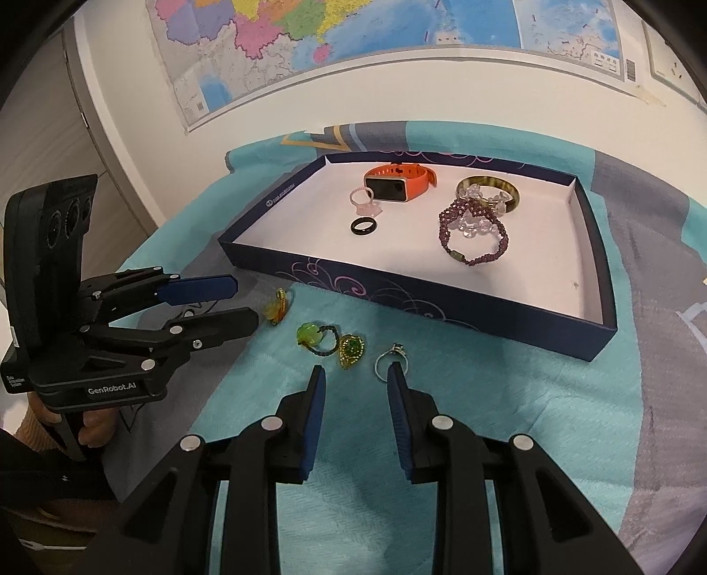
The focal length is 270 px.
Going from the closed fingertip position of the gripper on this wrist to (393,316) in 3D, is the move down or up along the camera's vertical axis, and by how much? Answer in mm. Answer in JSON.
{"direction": "up", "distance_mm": 30}

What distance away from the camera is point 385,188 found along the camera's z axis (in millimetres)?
238

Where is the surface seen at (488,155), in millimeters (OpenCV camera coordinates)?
(166, -189, 271)

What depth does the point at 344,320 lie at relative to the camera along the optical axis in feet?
0.558

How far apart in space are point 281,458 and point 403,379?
0.188 ft

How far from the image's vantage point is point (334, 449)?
12.0 centimetres

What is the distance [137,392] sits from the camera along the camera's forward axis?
0.283ft

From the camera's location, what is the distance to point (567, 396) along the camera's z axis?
0.102 m

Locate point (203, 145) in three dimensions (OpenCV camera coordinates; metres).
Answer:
(-0.409, -0.433, 0.553)

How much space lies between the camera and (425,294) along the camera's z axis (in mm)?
139

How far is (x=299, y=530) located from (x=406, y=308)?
0.445ft

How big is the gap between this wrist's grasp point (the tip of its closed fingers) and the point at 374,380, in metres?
0.014

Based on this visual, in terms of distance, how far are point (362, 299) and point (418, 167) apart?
0.171 meters

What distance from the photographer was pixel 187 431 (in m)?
0.140

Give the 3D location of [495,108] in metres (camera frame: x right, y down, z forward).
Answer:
(0.173, -0.245, 0.236)

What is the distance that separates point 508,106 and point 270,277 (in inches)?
13.32

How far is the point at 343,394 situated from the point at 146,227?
4.885 feet

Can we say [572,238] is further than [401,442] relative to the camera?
Yes

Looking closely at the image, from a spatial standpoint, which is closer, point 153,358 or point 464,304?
point 153,358

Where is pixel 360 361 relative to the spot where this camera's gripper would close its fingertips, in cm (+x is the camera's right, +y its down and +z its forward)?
(0.2, -0.6, 2.0)

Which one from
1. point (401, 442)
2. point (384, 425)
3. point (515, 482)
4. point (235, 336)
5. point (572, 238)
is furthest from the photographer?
point (572, 238)

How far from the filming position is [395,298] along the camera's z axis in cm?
15.6

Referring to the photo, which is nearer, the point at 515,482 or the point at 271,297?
the point at 515,482

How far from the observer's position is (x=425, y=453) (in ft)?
0.227

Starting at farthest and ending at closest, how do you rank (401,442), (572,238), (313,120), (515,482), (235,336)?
(313,120)
(572,238)
(235,336)
(401,442)
(515,482)

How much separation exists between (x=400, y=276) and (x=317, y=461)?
10.3 centimetres

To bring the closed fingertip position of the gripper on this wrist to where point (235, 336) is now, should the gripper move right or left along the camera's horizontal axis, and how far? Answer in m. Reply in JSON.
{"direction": "left", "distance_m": 0.070}
